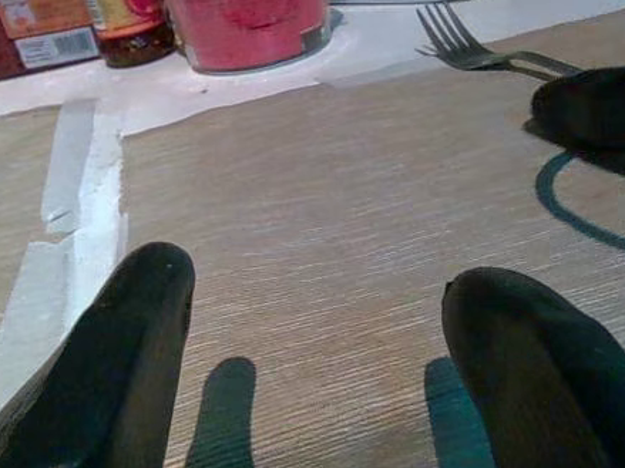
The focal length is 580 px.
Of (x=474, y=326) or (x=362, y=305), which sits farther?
(x=362, y=305)

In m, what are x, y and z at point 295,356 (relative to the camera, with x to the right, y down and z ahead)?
(-0.005, 0.034, 0.157)

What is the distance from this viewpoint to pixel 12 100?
0.428 m

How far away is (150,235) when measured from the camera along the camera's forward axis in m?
0.221

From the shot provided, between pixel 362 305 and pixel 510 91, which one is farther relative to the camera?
pixel 510 91

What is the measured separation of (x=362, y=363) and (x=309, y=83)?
23.0cm

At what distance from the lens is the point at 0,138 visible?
1.143 feet

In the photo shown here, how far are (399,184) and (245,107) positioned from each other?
132 millimetres

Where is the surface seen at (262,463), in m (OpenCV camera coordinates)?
(-0.012, 0.055, 0.136)

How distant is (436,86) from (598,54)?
0.084 m

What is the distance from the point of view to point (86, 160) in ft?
0.978

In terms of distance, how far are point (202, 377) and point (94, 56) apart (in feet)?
1.341

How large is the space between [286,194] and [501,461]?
0.156m

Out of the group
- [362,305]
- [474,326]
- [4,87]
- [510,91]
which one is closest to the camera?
[474,326]

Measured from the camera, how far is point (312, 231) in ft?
0.677

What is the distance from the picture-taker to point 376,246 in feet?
0.632

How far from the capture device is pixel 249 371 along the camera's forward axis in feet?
0.507

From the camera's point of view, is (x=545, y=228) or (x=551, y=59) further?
(x=551, y=59)

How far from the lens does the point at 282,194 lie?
0.231 meters

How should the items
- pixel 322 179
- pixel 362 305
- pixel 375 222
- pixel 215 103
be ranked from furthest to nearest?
pixel 215 103 > pixel 322 179 > pixel 375 222 > pixel 362 305

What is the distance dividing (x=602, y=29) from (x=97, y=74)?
0.353 metres

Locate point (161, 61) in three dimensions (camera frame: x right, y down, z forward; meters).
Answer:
(-0.119, -0.136, 0.445)

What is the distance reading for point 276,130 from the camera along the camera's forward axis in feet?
0.944
